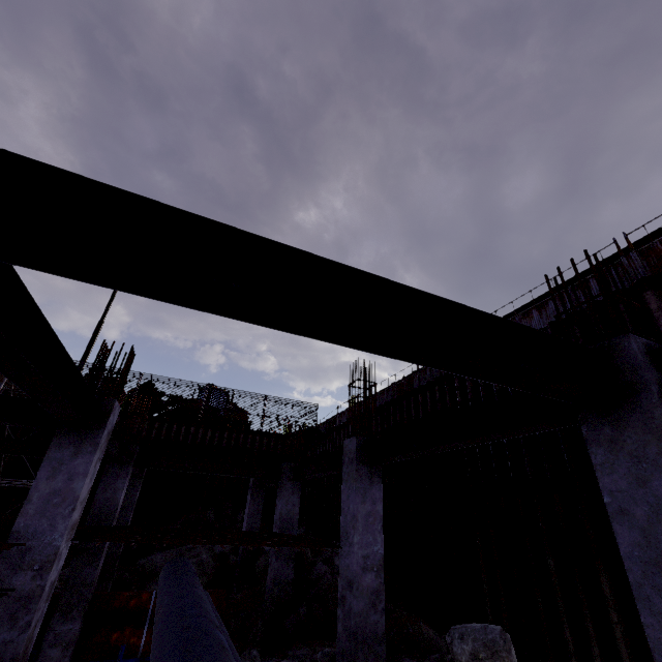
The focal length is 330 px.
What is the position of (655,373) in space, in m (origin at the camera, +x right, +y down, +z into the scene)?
(2.63, 0.35, 2.69)

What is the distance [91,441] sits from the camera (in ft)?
16.6

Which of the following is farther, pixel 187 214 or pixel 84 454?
pixel 84 454

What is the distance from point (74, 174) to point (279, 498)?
10876mm

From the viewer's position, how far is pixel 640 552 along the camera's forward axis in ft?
7.88

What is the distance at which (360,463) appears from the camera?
261 inches

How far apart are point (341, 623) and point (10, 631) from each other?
460cm

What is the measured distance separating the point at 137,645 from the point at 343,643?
6402 mm

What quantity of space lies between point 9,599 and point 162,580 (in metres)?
2.33

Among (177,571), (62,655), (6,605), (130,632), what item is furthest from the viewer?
(130,632)

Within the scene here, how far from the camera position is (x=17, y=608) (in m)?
4.05

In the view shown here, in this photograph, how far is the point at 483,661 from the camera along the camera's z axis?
4641 millimetres

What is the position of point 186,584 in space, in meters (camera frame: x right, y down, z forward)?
(-2.06, 3.62, 4.72)

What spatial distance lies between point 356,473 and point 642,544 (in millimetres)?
4639

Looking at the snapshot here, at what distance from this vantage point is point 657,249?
887 cm

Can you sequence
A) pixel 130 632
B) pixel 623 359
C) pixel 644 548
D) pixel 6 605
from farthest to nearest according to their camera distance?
pixel 130 632
pixel 6 605
pixel 623 359
pixel 644 548

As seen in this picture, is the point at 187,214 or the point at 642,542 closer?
the point at 187,214

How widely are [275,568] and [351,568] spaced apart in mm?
4933

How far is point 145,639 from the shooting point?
8.40 m

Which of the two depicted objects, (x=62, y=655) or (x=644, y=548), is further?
(x=62, y=655)

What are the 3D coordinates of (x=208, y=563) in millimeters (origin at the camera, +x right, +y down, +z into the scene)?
(-5277, 9997, 14250)

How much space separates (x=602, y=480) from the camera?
8.93 feet

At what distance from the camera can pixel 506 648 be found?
465 cm
